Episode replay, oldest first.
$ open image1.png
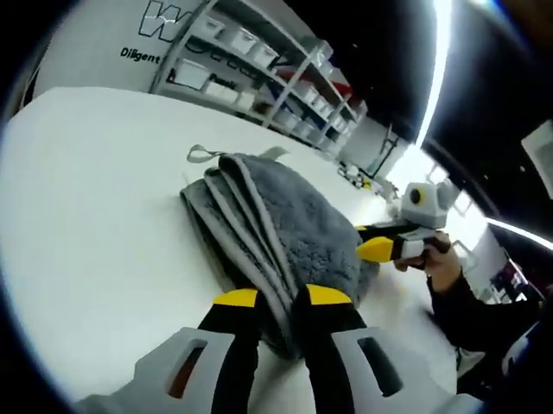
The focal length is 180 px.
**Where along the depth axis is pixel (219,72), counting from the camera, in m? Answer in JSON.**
{"answer_m": 1.93}

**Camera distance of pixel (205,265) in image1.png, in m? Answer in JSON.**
{"answer_m": 0.14}

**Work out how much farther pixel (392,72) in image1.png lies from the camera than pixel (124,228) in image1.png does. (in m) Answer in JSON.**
{"answer_m": 2.18}

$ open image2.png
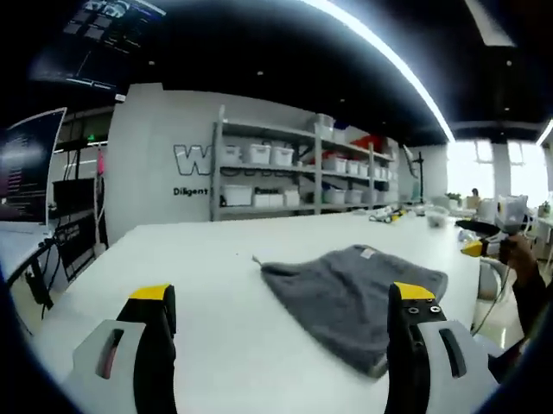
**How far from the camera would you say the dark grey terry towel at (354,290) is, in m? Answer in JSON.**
{"answer_m": 0.30}

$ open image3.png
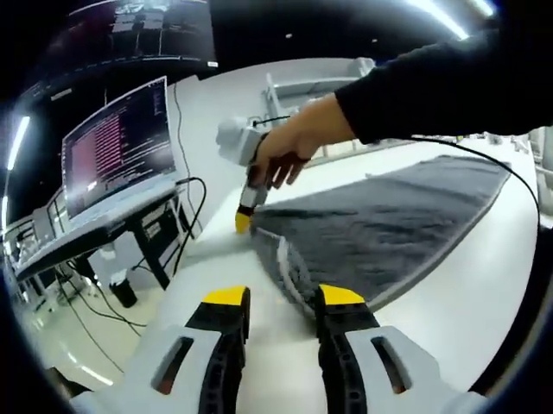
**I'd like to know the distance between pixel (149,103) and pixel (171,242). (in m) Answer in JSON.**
{"answer_m": 2.29}

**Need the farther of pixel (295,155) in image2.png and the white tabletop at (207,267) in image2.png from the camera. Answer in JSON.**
{"answer": "pixel (295,155) in image2.png"}

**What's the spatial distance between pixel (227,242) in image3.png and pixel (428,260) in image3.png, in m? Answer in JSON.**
{"answer_m": 0.29}

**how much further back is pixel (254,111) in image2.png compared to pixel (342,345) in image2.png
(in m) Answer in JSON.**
{"answer_m": 2.74}

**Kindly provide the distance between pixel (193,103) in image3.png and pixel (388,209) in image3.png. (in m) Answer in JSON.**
{"answer_m": 3.08}

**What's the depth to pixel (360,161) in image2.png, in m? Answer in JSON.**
{"answer_m": 4.14}

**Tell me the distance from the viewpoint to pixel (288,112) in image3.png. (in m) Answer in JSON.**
{"answer_m": 2.26}

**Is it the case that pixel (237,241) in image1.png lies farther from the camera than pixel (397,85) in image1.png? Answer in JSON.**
{"answer": false}

